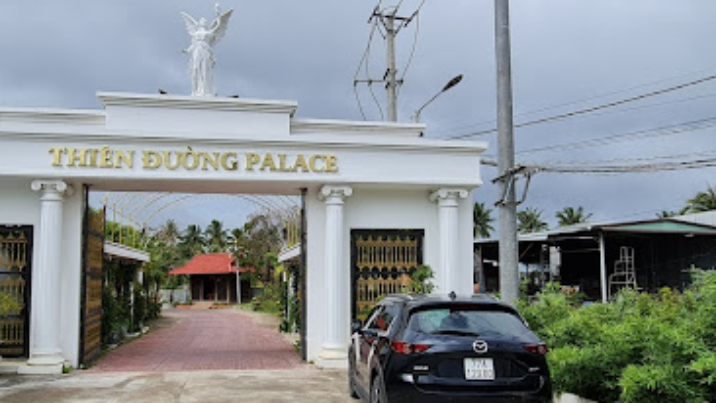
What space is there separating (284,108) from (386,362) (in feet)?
23.6

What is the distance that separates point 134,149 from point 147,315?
52.9ft

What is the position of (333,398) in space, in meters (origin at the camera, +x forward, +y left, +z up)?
(8.30, 0.36, -2.73)

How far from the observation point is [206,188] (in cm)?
1214

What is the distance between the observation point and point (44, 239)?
1041 cm

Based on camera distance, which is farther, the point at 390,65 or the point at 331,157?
the point at 390,65

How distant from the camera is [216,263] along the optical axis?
4802cm

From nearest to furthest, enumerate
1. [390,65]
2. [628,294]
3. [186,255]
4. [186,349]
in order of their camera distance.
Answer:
1. [628,294]
2. [186,349]
3. [390,65]
4. [186,255]

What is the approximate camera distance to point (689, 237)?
78.4 ft

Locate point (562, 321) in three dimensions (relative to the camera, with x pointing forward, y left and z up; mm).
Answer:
(8774, -2835, -1708)

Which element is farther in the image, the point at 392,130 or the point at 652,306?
the point at 392,130

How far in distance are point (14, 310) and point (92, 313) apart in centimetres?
215

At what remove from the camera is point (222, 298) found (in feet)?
158

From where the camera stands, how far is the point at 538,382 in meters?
5.45

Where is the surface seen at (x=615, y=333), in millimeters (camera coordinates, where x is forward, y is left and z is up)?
(7162, -2901, -1520)

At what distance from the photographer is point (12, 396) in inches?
318

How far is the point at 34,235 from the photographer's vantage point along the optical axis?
1075 centimetres

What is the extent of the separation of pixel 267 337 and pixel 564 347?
11.9 metres

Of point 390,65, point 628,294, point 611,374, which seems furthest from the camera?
point 390,65

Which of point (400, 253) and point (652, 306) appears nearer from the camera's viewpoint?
point (652, 306)

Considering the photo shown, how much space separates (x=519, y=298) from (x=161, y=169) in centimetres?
671

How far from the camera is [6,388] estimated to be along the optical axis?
28.5 feet

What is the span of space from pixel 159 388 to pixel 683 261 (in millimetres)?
21439
